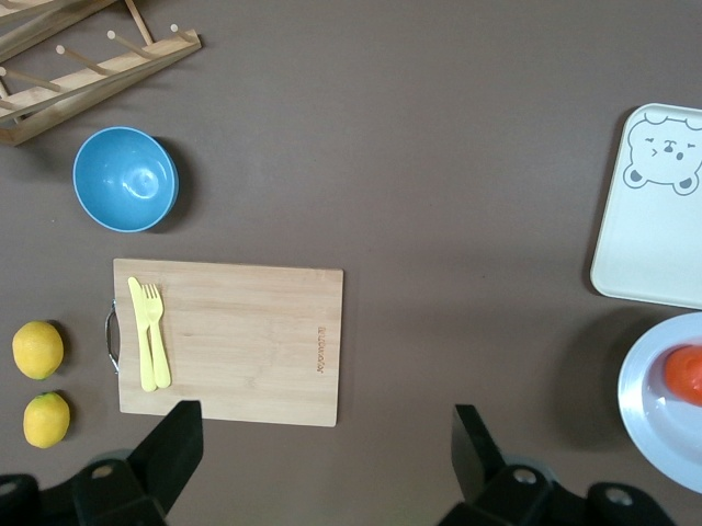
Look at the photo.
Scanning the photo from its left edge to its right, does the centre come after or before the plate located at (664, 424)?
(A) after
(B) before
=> B
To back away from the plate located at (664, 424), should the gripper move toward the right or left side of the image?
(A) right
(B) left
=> B
